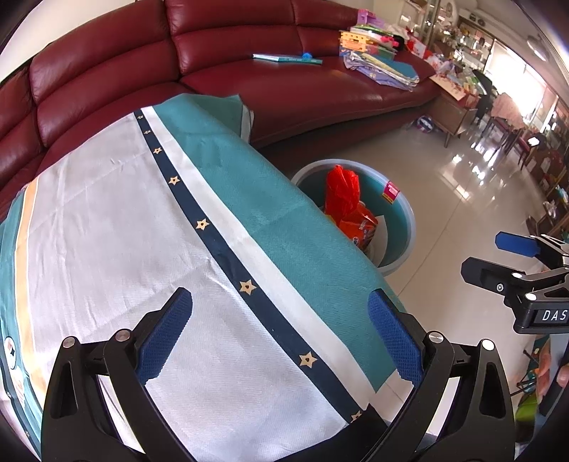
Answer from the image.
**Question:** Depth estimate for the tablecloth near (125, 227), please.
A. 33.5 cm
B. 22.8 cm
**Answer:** B. 22.8 cm

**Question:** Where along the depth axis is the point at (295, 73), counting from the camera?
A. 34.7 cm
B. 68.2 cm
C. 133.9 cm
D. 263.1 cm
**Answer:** B. 68.2 cm

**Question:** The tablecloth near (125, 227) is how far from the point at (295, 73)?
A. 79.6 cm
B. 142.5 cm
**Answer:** A. 79.6 cm

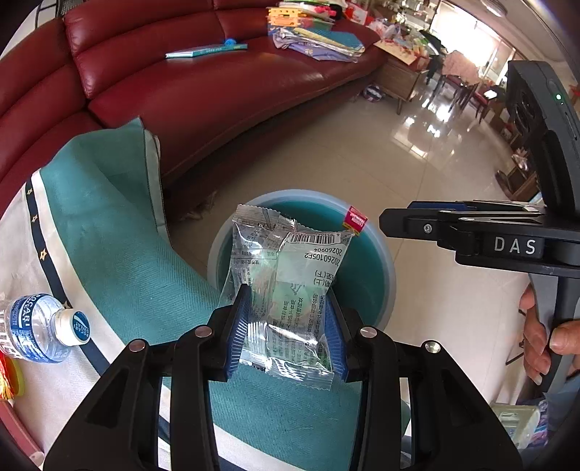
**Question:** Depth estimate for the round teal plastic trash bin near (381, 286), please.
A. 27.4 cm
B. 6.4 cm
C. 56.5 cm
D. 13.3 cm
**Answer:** A. 27.4 cm

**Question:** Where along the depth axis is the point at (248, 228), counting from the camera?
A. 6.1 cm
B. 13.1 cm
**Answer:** B. 13.1 cm

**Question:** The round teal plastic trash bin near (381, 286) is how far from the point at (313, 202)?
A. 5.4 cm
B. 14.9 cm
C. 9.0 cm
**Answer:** B. 14.9 cm

